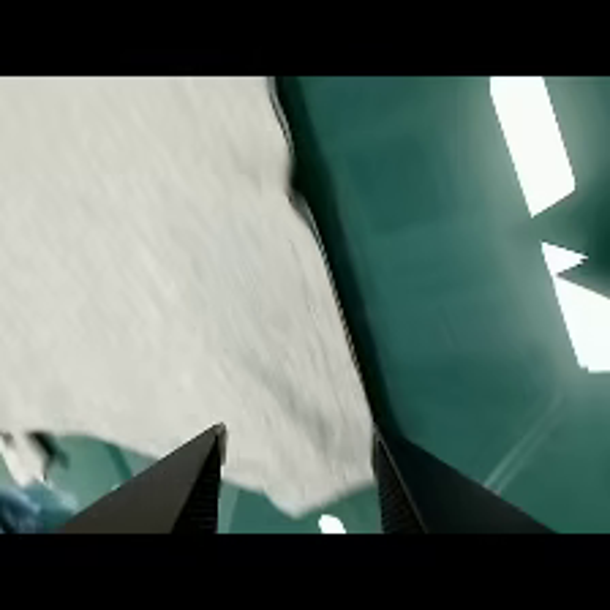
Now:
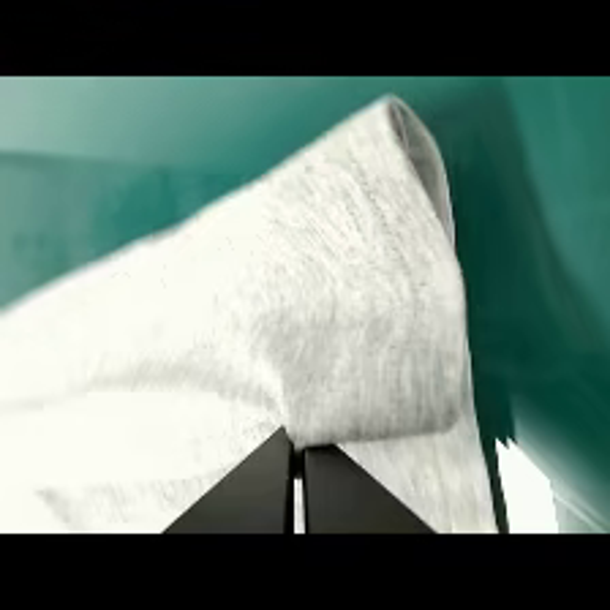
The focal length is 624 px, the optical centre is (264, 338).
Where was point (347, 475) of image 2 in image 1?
on the gripper
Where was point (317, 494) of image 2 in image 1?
on the gripper
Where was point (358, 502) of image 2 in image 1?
on the gripper
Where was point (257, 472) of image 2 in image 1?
on the gripper
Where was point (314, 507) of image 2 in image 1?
on the gripper
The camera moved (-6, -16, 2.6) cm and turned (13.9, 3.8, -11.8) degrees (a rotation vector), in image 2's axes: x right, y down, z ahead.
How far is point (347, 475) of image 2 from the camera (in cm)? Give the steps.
In image 1: it moves with the camera, so can't triangulate
Depth ~ 15.4 cm
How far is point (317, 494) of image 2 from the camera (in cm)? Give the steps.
In image 1: it moves with the camera, so can't triangulate
Depth ~ 14.6 cm
